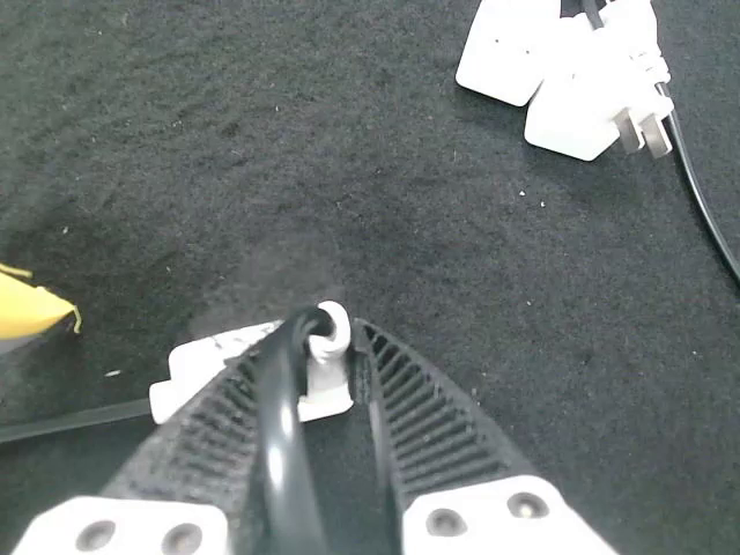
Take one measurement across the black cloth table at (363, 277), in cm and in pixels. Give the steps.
Physical size ≈ 24.2 cm
Edges: (34, 277), (727, 277)
Size in the image = 727 - 34 = 693 px
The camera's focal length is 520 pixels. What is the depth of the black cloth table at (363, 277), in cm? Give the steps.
Distance from the camera = focal length * physical size / size in the image = 520 * 24.2 / 693 = 18.2 cm
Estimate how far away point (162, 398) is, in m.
0.149
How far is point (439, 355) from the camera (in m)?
0.176
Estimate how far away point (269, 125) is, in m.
0.191
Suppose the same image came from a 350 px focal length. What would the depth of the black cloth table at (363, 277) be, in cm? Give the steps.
Distance from the camera = focal length * physical size / size in the image = 350 * 24.2 / 693 = 12.2 cm
